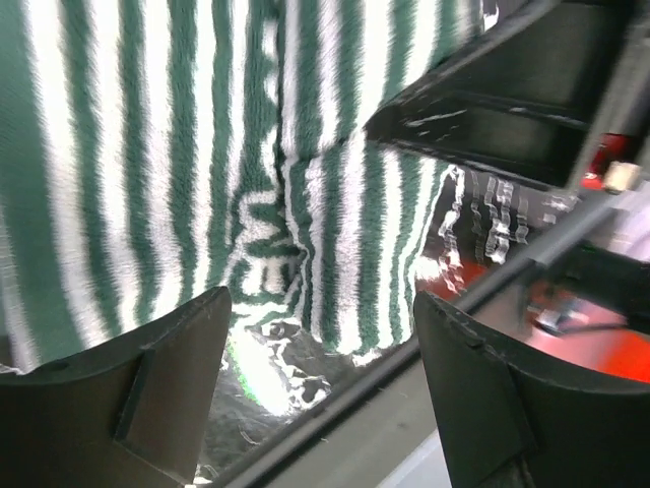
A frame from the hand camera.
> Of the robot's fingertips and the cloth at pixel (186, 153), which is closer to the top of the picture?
the cloth at pixel (186, 153)
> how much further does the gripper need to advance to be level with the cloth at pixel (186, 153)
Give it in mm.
61 mm
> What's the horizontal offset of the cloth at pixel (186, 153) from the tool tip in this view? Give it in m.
left by 0.060 m
